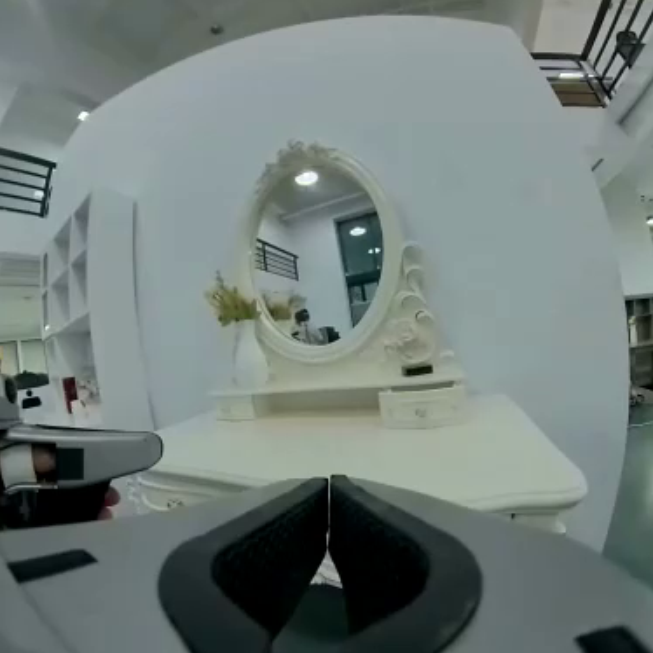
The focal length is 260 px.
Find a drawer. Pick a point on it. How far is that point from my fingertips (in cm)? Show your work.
Where the fingertips would meet: at (313, 470), depth ≈ 10.7 cm
Drawer: at (419, 407), depth ≈ 49.3 cm
Ahead = object depth - fingertip depth = 49.3 - 10.7 = 38.6 cm
Right of the fingertips ≈ 18.2 cm
Down from the fingertips ≈ 6.7 cm
Distance = √(ahead² + right² + down²) = √(38.6² + 18.2² + 6.7²) = 43.2 cm
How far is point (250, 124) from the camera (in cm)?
84.5
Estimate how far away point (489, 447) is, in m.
0.36
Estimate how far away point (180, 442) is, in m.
0.59
